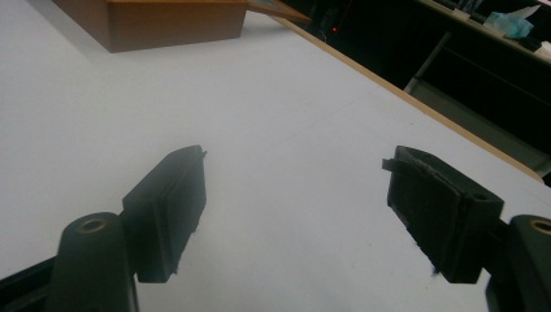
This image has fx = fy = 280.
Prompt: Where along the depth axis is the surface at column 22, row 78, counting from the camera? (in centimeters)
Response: 22.1

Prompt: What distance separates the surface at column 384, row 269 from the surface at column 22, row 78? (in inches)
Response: 12.2

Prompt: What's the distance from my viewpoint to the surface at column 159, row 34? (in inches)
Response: 12.3

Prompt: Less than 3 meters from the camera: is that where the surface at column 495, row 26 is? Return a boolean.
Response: true

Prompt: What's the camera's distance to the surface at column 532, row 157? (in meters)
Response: 1.314

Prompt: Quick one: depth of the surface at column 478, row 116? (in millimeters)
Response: 1401

